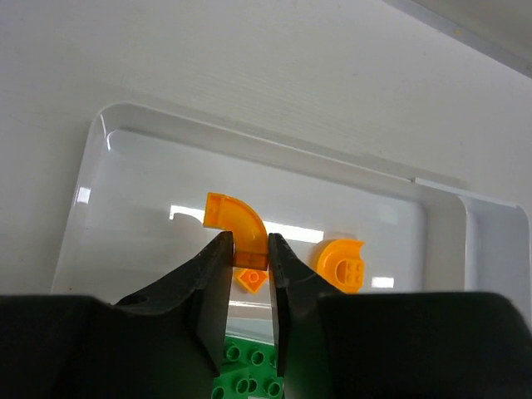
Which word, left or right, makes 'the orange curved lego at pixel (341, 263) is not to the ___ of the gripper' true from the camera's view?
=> left
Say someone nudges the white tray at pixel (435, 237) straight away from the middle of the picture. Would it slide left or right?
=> right
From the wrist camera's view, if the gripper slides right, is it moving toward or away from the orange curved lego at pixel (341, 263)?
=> toward
